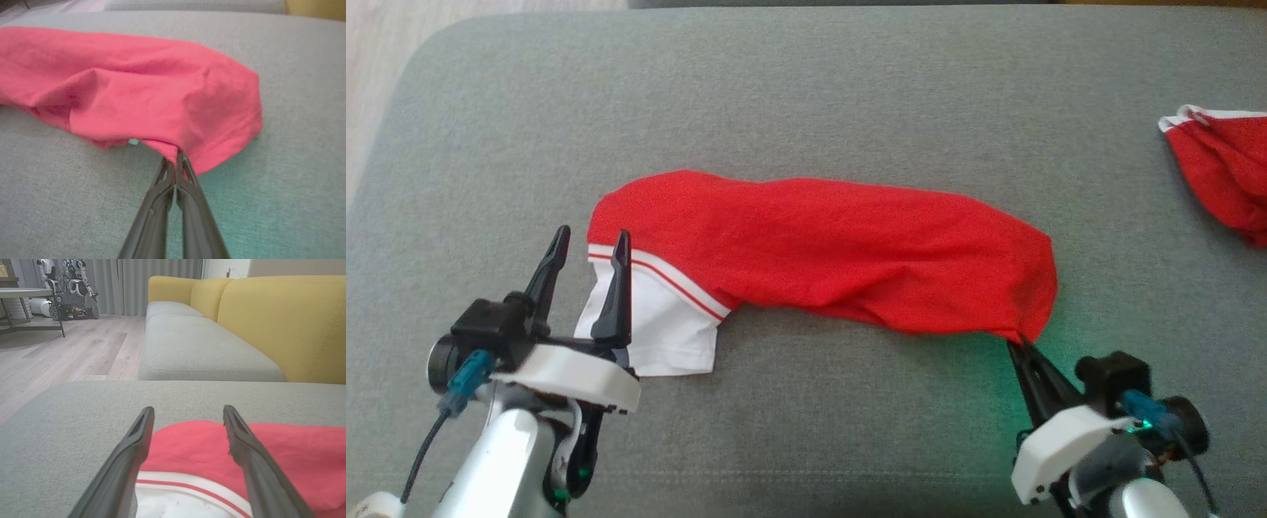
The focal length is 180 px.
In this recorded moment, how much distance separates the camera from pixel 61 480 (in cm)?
21.2

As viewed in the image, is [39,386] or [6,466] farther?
[39,386]

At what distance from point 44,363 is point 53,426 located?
4.547 feet

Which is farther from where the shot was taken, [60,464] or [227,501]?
[60,464]

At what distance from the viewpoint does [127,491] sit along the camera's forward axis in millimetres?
66

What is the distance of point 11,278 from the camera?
90.69 inches

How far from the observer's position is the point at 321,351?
0.577 m

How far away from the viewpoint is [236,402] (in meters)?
0.356

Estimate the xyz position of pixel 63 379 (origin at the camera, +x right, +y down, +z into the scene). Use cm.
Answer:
(-72.0, -5.9, 120.3)

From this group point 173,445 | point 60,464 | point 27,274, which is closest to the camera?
point 173,445

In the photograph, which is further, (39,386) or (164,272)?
(164,272)

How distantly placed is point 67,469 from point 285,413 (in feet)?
1.223

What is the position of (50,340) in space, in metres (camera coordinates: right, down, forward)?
(-1.268, -0.504, 1.918)

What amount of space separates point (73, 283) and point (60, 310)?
20.51 inches

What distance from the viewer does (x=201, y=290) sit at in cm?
205.3

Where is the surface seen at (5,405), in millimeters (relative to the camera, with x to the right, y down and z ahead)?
(-874, 90, 948)

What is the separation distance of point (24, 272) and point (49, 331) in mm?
1788

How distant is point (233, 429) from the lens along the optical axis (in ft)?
0.273

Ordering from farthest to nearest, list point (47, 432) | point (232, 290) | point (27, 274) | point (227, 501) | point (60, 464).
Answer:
point (27, 274) → point (232, 290) → point (47, 432) → point (60, 464) → point (227, 501)

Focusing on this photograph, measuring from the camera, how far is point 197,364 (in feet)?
2.065

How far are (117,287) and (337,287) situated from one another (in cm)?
356.0

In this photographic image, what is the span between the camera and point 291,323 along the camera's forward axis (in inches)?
27.11

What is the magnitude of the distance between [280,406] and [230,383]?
0.137 meters
